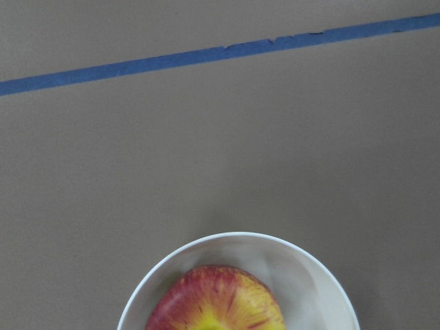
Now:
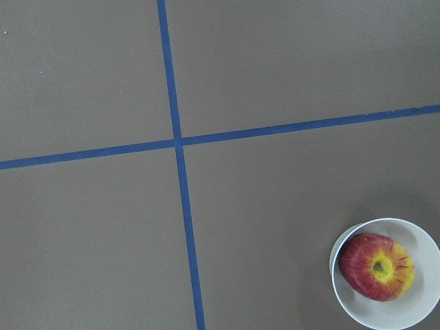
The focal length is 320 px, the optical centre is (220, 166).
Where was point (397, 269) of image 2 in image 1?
out of view
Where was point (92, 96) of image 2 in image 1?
out of view
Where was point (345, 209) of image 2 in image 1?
[185, 220]
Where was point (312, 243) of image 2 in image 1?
[122, 287]
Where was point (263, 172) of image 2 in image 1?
[36, 157]
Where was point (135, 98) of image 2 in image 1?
out of view
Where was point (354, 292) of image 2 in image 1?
out of view
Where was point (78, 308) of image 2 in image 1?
out of view
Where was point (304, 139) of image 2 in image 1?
[113, 96]
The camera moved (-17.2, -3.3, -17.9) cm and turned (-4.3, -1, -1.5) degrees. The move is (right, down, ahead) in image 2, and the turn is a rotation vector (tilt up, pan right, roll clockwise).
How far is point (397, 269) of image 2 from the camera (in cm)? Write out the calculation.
In image 1: out of view, so can't triangulate
Estimated depth ≈ 33.0 cm
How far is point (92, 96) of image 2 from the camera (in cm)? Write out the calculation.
In image 1: out of view, so can't triangulate
Estimated depth ≈ 40.0 cm
